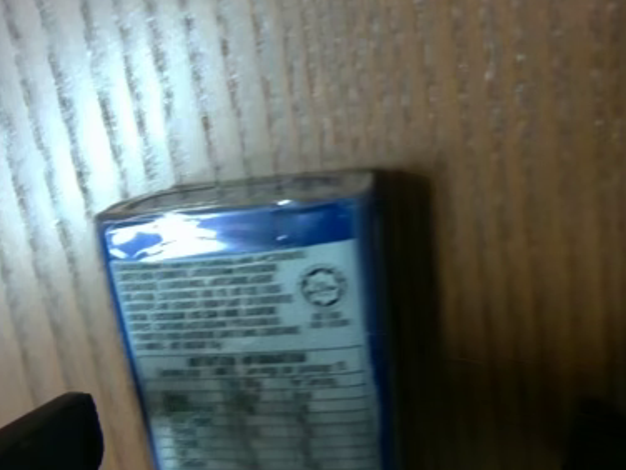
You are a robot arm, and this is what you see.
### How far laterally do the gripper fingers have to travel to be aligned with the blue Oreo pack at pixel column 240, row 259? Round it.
1 centimeter left

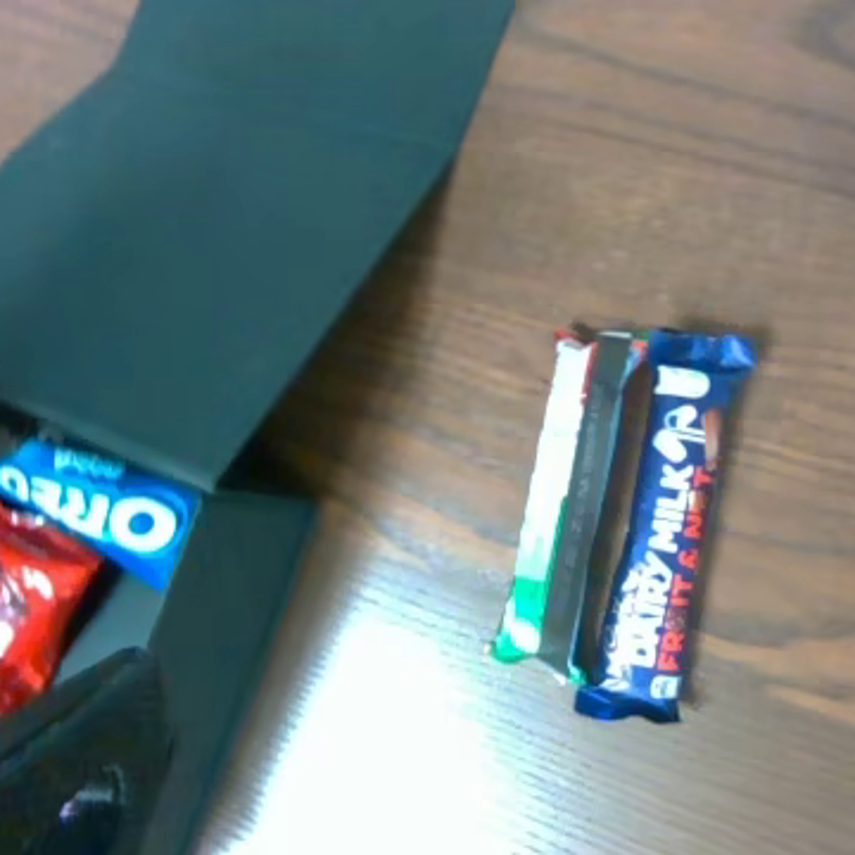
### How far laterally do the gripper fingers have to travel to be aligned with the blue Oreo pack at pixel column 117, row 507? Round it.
16 centimeters left

